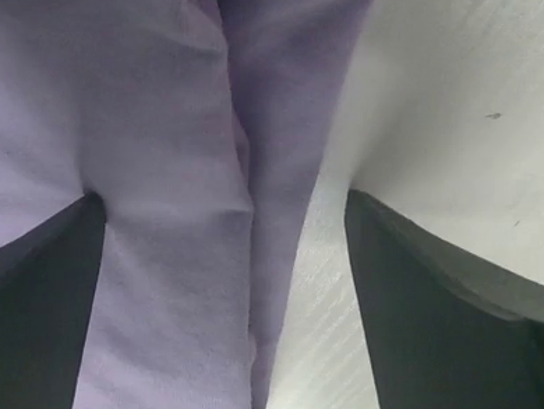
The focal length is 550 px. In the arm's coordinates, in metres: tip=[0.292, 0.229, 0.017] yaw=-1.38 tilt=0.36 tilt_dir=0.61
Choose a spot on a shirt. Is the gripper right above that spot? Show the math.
Shirt: at (198, 219)
Going straight down, the gripper lands at: (222, 207)
Gap right in the picture ≈ -0.004 m
Gap up in the picture ≈ 0.004 m
Picture right, in the arm's axes = (cos(yaw), sin(yaw)) = (cos(-1.38), sin(-1.38)) = (0.190, -0.982)
Picture up, in the arm's axes = (-sin(yaw), cos(yaw)) = (0.982, 0.190)
Move = gap right × picture right + gap up × picture up = -0.004 × (0.190, -0.982) + 0.004 × (0.982, 0.190) = (0.003, 0.005) m
Goal = tip + move = (0.292, 0.229) + (0.003, 0.005) = (0.295, 0.234) m
Length of the move = √(0.003² + 0.005²) = 0.006 m
Lined up (within 0.02 m)? 0.006 < 0.02, so yes
